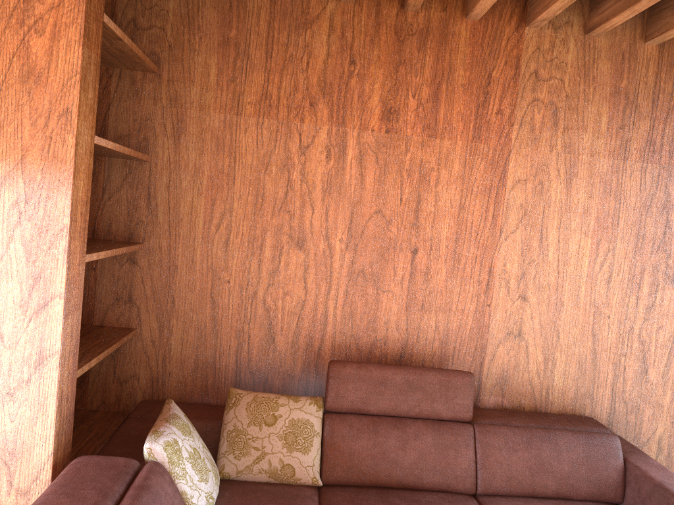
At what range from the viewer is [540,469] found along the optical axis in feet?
7.83

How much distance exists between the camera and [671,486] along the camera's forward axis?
7.30 feet

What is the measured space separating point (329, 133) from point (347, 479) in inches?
57.0

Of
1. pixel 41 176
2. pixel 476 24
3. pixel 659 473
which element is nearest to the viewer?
pixel 41 176

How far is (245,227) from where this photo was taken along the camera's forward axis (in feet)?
8.45

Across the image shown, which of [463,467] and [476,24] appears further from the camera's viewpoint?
[476,24]

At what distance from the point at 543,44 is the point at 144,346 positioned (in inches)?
87.9

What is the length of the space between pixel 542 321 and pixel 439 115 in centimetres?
106

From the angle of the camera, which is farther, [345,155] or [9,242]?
[345,155]

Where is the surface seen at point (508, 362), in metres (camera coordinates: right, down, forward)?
(0.75, 0.50, 2.72)

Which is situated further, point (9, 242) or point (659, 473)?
point (659, 473)

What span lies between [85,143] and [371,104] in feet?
4.14

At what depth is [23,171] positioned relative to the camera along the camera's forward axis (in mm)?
1683

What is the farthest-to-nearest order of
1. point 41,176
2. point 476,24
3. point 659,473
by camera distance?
point 476,24 → point 659,473 → point 41,176

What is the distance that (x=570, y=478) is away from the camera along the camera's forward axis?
2.39 metres

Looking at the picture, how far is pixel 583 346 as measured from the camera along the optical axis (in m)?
2.74

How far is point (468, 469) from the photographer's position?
2360mm

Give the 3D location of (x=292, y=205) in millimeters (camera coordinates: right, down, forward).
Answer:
(-239, -223, 2584)

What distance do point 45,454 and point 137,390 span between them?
0.85 m

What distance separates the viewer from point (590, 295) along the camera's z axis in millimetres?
2726

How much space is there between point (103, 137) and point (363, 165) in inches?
44.3

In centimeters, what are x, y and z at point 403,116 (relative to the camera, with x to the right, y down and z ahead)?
(25, -62, 260)

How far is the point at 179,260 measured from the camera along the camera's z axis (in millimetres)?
2565
